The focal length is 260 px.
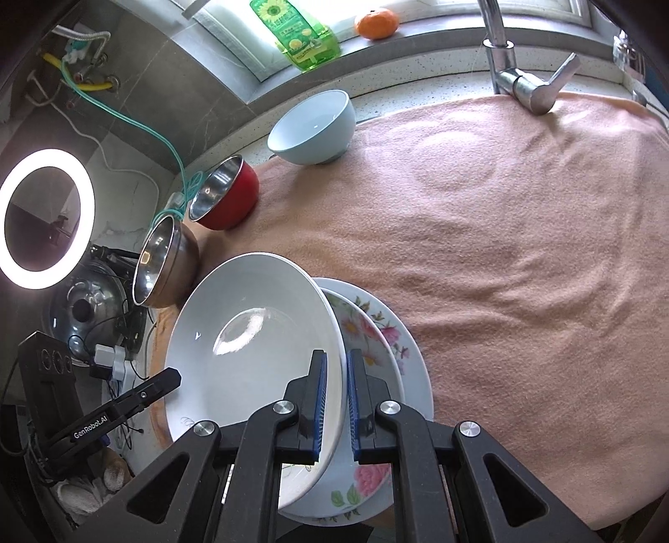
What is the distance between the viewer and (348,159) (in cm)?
26.6

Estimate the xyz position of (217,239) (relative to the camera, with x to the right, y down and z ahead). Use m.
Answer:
(-0.172, -0.074, 0.343)

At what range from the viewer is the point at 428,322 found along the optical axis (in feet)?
0.560

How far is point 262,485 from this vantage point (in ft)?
0.152

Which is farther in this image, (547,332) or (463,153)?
(463,153)

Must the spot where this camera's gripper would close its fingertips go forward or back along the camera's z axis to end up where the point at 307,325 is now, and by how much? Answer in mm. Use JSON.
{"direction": "forward", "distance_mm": 29}

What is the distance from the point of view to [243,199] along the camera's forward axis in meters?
0.293

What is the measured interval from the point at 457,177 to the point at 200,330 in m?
0.263

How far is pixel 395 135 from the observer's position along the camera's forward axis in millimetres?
247

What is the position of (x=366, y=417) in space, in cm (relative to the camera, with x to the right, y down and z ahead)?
(1.0, 4.1, 7.6)

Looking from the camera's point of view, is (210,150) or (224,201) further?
(210,150)

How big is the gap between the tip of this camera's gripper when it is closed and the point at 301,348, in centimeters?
4.0

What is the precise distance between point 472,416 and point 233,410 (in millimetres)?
173

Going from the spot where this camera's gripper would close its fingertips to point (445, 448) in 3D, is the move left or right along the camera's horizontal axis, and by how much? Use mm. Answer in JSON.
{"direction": "right", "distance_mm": 32}

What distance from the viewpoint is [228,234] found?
13.05 inches

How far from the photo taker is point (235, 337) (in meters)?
0.196

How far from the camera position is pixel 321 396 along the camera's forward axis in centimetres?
8.9

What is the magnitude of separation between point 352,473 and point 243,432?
0.108 meters

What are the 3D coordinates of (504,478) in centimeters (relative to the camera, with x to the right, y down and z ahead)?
(4.7, 5.3, 4.6)

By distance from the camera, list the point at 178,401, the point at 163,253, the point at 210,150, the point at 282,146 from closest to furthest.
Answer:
1. the point at 178,401
2. the point at 282,146
3. the point at 163,253
4. the point at 210,150

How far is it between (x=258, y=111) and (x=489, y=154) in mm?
456

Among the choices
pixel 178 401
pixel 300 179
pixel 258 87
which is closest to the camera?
pixel 178 401

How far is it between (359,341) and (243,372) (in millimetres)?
92

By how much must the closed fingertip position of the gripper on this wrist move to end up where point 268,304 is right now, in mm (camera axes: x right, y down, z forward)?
(-50, -26, 54)

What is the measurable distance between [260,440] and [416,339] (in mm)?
134

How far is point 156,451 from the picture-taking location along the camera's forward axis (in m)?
0.355

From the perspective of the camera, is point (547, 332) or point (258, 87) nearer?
point (547, 332)
